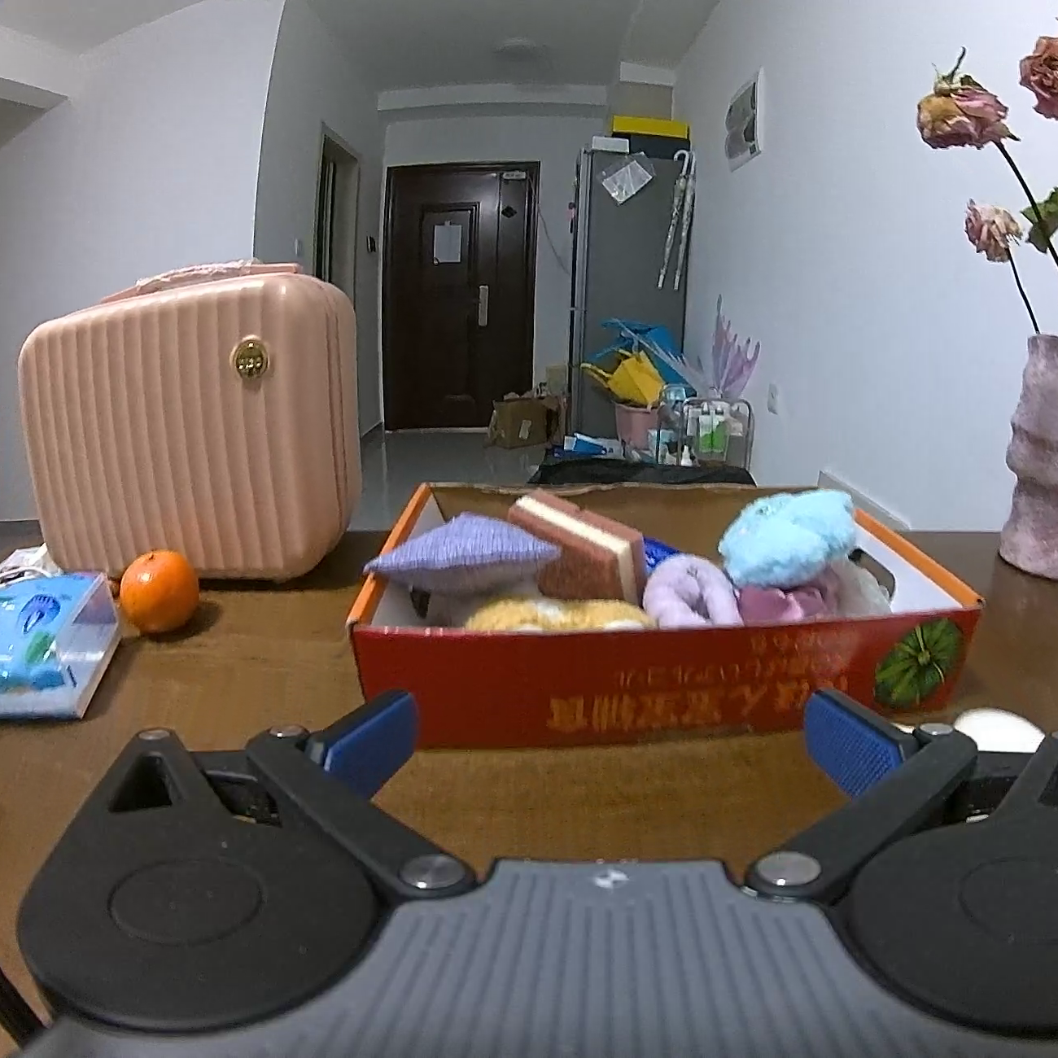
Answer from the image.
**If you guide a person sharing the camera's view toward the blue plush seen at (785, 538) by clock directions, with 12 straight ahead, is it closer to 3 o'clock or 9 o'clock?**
3 o'clock

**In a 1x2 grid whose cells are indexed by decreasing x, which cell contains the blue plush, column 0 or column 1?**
column 0

